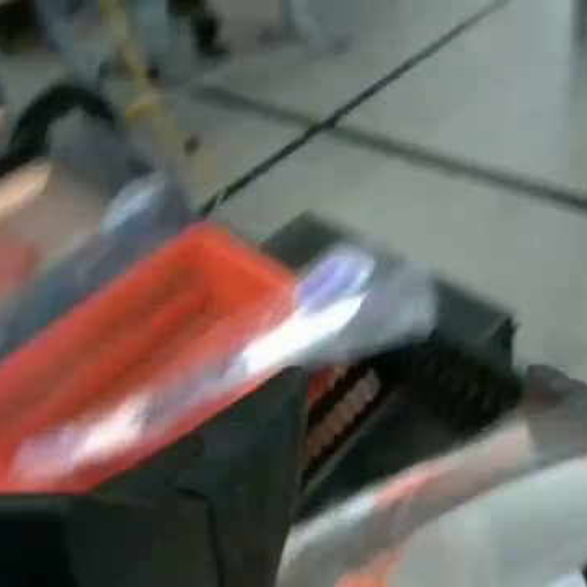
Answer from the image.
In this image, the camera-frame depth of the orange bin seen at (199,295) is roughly 11.2 inches.
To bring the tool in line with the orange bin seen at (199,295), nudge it left.
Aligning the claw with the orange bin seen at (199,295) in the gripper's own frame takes 3.9 inches to the left and 1.8 inches down.
